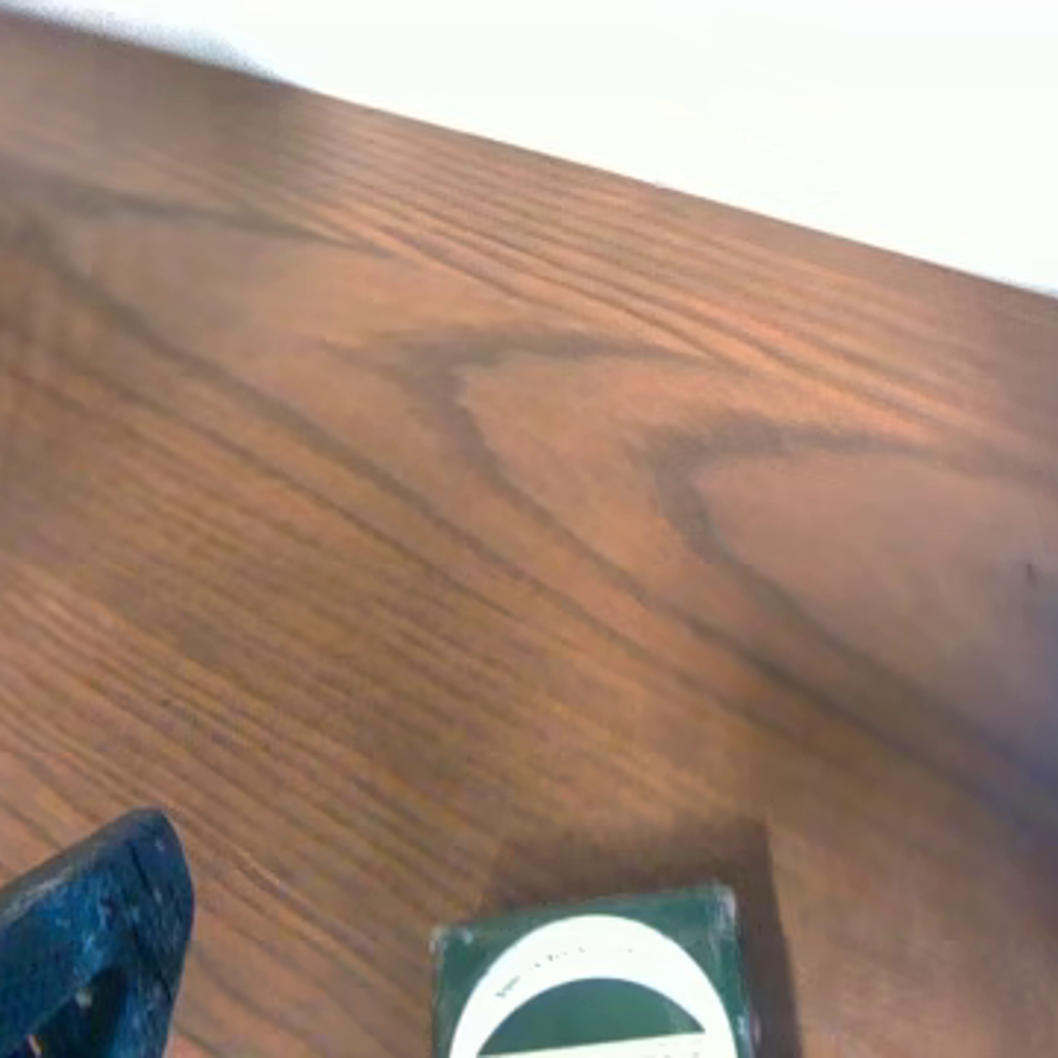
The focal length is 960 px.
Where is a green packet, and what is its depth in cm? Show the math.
Pixel: (601, 980)
Edge pixels: (437, 979), (742, 970)
Size in the image = √((742 - 437)² + (979 - 970)²) = 305 px
Real size ≈ 6.1 cm
Distance from the camera = focal length · real size / size in the image = 960 · 6.1 / 305 = 19.2 cm
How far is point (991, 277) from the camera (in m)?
0.30
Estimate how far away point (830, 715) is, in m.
0.23
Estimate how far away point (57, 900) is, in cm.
7.4
